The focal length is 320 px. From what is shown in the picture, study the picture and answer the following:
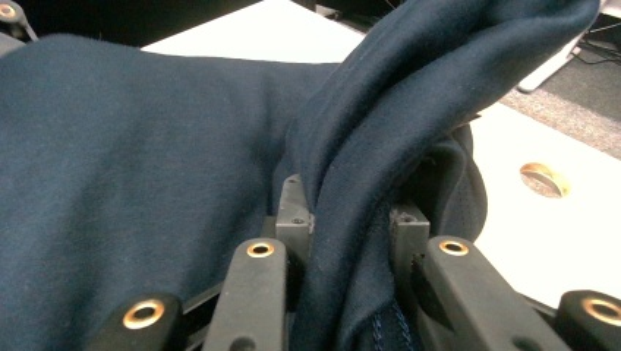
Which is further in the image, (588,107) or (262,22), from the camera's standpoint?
(588,107)

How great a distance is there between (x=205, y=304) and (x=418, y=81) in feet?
0.22

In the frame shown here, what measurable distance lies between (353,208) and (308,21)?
1.803 feet

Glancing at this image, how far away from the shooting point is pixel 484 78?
0.222 ft

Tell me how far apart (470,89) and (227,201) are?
9.7cm

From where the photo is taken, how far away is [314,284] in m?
0.07

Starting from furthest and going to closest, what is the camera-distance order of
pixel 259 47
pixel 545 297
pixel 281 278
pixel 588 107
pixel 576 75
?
pixel 576 75 → pixel 588 107 → pixel 259 47 → pixel 545 297 → pixel 281 278

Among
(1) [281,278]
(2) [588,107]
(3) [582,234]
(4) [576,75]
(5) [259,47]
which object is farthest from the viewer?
(4) [576,75]

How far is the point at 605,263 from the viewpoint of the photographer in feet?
0.90

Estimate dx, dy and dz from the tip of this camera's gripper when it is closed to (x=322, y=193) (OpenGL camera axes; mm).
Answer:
(-6, 2, 31)

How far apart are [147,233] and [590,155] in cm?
44.5

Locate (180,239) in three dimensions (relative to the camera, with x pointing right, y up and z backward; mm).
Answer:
(-45, -23, -112)

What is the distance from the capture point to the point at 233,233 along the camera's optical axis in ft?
0.41

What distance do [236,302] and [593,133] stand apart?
5.738 ft

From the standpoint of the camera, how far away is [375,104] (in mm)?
76

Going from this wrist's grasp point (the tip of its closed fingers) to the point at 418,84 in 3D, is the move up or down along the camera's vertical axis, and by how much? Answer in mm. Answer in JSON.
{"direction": "up", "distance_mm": 27}

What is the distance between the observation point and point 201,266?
0.11 m

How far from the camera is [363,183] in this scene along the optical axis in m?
0.07

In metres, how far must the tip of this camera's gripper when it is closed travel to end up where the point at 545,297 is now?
0.25

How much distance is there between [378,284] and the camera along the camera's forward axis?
0.07 m

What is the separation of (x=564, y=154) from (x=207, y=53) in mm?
494

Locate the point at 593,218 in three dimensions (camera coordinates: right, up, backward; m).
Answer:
(0.272, -0.042, -0.303)

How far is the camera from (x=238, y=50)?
49.6 cm

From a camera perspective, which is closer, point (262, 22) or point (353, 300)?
point (353, 300)

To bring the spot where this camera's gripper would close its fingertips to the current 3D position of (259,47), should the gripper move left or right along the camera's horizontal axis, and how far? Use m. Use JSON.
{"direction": "left", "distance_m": 0.087}

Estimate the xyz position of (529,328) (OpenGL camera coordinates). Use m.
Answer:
(0.033, -0.023, -0.048)
